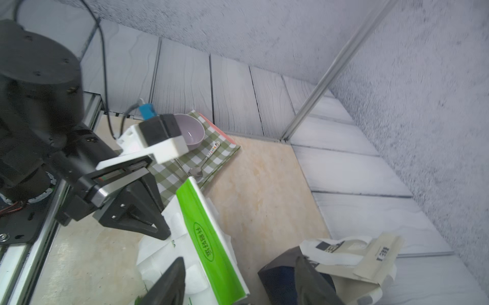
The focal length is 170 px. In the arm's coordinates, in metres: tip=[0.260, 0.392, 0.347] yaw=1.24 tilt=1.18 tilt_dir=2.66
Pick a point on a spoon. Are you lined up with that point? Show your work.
Spoon: pixel (196, 170)
Going straight down, the gripper lands at: (211, 279)
Gap right in the image ≈ -0.022 m
Gap up in the image ≈ 0.264 m
Image right, in the arm's axes = (cos(yaw), sin(yaw)) = (cos(1.24), sin(1.24)) = (0.325, 0.946)
Image up, in the arm's axes = (-sin(yaw), cos(yaw)) = (-0.946, 0.325)
Move = gap right × image right + gap up × image up = -0.022 × (0.325, 0.946) + 0.264 × (-0.946, 0.325) = (-0.257, 0.065) m
Goal = tip + move = (0.260, 0.392) + (-0.257, 0.065) = (0.003, 0.457) m
Length of the move = √((-0.257)² + 0.065²) = 0.265 m
Lined up (within 0.02 m)? 0.265 ≥ 0.02, so no
